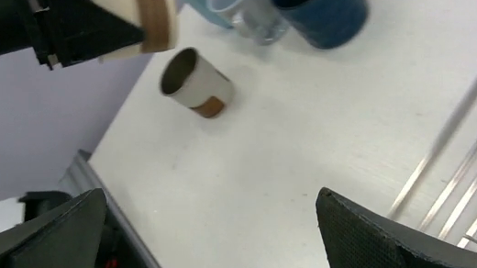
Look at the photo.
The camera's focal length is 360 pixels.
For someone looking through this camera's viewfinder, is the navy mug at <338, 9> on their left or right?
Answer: Right
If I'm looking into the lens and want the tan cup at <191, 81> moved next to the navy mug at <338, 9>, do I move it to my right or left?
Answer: Left
